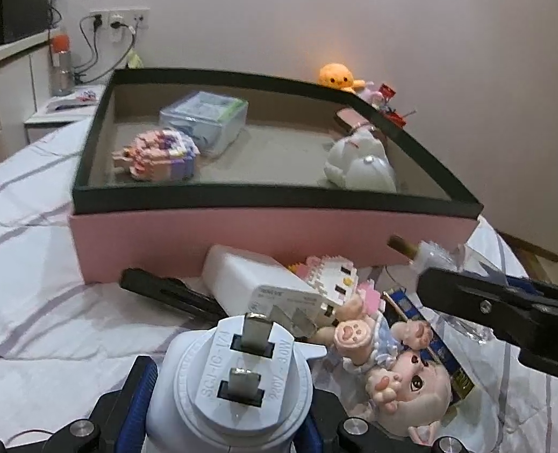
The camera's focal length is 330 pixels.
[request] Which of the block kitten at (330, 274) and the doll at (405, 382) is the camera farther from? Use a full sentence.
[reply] Looking at the block kitten at (330, 274) and the doll at (405, 382), the one further back is the block kitten.
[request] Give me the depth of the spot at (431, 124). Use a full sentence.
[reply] From the lens, the spot at (431, 124) is about 150 centimetres away.
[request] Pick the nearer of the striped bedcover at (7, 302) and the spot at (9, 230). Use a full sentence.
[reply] Of the striped bedcover at (7, 302) and the spot at (9, 230), the one in front from the camera's view is the striped bedcover at (7, 302).
